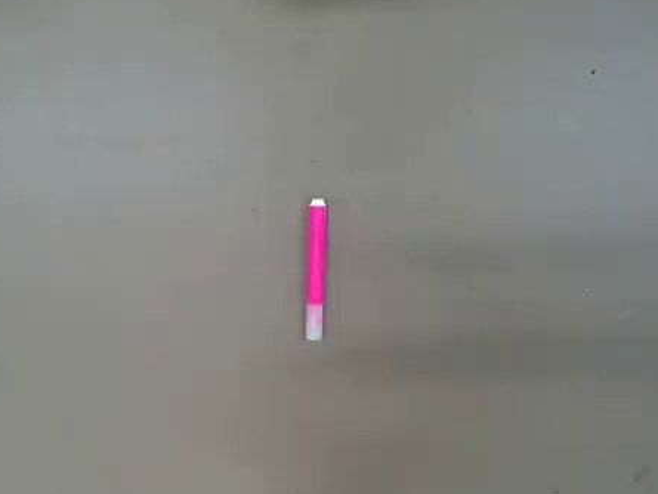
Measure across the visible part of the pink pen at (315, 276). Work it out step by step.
Actual size ≈ 13.5 cm
Opposite edges: (313, 341), (319, 199)
Size in the image = √((319 − 313)² + (341 − 199)²) = 142 px
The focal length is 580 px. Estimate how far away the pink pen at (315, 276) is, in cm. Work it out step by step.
Depth = focal length × actual size ÷ size in the image = 580 × 13.5 ÷ 142 = 55.1 cm
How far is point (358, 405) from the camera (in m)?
0.583
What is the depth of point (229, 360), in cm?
57.7
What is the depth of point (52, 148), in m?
0.535
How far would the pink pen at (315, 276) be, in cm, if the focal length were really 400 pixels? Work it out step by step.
Depth = focal length × actual size ÷ size in the image = 400 × 13.5 ÷ 142 = 38.0 cm
